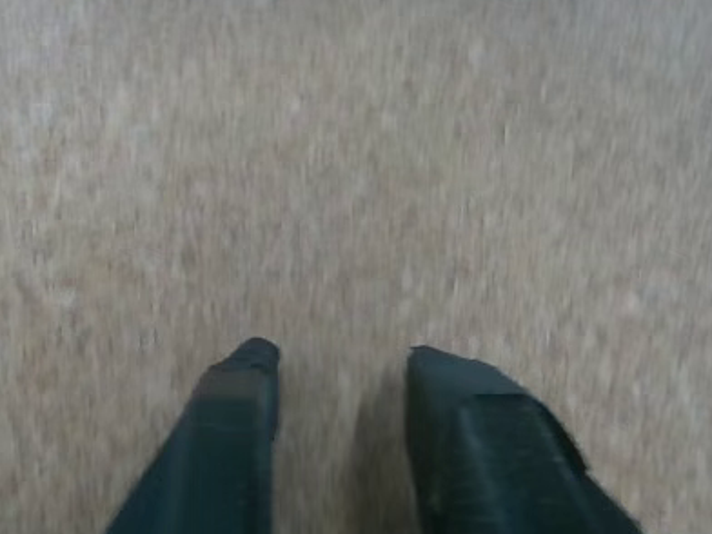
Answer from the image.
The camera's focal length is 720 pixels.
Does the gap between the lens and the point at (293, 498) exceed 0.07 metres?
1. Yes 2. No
1. Yes
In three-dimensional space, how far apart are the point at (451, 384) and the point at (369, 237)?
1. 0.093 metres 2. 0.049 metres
2. 0.049 metres
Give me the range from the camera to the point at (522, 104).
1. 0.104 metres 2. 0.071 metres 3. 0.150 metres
3. 0.150 metres
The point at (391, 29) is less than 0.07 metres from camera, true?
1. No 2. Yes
1. No
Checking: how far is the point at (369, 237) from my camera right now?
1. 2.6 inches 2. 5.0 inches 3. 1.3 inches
2. 5.0 inches
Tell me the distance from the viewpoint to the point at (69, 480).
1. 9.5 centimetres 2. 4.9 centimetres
1. 9.5 centimetres
